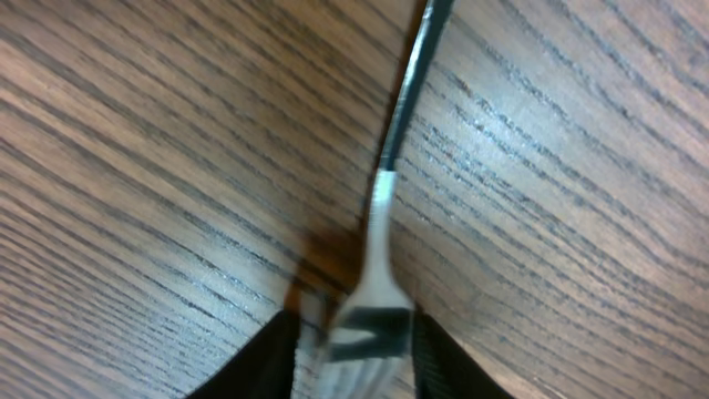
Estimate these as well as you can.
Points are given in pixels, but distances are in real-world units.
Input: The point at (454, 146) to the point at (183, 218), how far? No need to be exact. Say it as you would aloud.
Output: Sixty-eight millimetres
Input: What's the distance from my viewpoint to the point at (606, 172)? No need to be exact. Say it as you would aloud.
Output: Eighty-five millimetres
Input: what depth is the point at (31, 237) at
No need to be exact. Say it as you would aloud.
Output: Ninety millimetres
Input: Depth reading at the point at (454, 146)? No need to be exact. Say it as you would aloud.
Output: Eighty-three millimetres
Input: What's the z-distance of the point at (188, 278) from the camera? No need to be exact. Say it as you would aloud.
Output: Ninety-three millimetres
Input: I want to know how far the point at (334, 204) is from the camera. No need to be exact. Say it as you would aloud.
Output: Eighty-seven millimetres
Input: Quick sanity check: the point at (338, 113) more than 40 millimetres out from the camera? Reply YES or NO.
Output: YES
